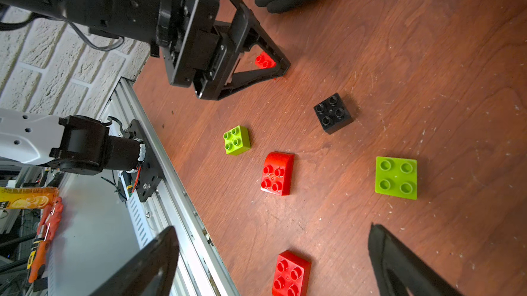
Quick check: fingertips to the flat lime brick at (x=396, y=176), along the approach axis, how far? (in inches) 3.0 in
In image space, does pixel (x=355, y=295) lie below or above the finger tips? below
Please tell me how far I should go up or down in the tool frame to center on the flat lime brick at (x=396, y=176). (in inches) 1.1 in down
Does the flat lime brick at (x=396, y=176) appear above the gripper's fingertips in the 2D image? yes
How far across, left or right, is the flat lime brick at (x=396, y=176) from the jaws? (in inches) 4.1 in right
